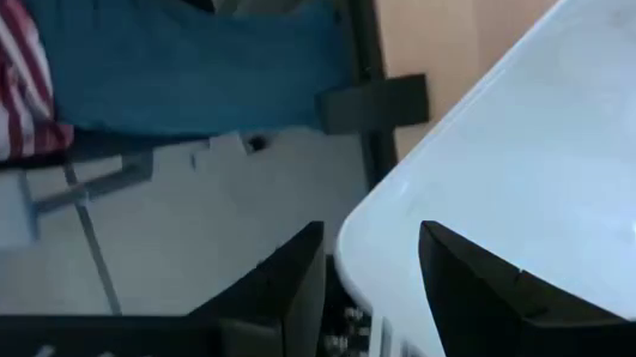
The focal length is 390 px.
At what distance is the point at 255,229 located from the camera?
1224 millimetres

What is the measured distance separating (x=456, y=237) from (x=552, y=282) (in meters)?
0.135

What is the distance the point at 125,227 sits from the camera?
1.518 m

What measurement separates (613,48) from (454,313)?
0.466 ft

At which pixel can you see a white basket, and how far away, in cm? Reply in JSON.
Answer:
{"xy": [573, 157], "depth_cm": 17.0}

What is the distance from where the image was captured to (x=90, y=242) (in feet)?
5.357

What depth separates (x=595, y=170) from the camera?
0.551 feet

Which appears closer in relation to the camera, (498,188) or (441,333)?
(441,333)

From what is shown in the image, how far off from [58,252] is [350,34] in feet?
6.468

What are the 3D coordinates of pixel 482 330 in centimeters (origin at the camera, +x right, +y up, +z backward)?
(3.0, -2.8, -7.0)

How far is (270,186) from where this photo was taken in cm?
114.9

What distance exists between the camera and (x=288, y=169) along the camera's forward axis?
3.616 ft

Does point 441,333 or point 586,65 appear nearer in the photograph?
point 441,333

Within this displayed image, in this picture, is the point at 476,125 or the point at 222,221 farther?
the point at 222,221

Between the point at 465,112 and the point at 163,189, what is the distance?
132.4 centimetres

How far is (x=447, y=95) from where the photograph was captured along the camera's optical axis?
0.187m

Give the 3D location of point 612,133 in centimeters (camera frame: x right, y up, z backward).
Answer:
(12.8, 1.9, -16.1)

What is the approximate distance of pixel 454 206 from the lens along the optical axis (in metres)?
0.201
